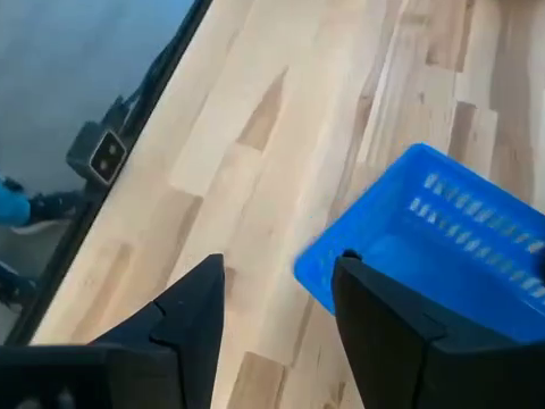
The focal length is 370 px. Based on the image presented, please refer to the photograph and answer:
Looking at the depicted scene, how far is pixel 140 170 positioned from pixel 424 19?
0.386 m

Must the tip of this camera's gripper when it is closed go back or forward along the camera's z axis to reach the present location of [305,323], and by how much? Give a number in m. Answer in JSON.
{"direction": "forward", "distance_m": 0.218}

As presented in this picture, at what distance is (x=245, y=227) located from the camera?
356mm

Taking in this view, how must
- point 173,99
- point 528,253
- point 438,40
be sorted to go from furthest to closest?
point 438,40, point 173,99, point 528,253

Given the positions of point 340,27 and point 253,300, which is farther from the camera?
point 340,27

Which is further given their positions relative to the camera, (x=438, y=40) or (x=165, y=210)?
(x=438, y=40)

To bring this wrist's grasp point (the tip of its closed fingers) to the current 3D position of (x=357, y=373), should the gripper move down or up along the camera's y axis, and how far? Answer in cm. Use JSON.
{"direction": "down", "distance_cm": 2.1}

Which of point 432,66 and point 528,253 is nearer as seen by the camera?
point 528,253

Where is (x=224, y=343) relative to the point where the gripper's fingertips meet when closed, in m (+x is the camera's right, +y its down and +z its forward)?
(-0.045, 0.101, 0.207)

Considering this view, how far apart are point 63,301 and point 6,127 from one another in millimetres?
1306

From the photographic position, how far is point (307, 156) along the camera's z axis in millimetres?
388

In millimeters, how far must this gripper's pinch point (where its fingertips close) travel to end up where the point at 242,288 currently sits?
234

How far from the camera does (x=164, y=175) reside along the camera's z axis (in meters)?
0.370

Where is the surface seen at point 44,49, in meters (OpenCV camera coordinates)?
(-0.921, -0.627, 1.419)

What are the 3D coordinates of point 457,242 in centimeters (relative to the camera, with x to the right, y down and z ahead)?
(16.5, 3.4, 34.3)

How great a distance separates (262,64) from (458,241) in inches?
10.92

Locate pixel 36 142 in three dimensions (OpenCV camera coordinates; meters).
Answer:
(-0.856, -0.225, 1.273)

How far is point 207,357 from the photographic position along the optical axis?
7.6cm

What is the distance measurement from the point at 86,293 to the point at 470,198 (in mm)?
335

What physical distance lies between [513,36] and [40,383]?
0.572m

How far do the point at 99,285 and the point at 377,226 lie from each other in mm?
258

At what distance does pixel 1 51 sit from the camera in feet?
4.615

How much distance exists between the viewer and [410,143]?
40.0cm

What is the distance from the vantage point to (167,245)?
34.4 centimetres

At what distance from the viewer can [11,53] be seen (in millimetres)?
1405

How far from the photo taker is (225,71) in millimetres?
422

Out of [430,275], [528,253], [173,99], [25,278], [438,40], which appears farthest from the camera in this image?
[25,278]
